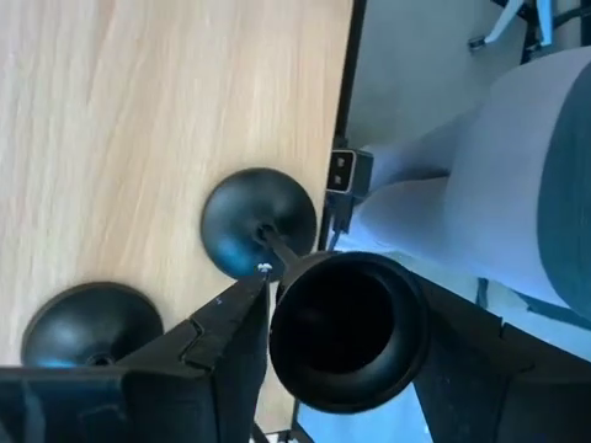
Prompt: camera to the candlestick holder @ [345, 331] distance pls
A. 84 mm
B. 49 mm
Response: A.

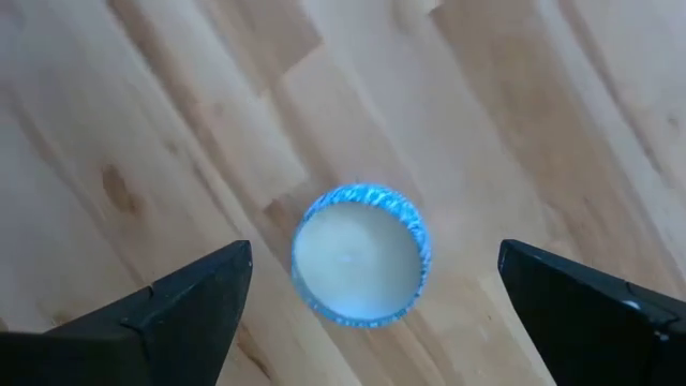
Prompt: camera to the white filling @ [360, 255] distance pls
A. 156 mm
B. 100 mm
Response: A.

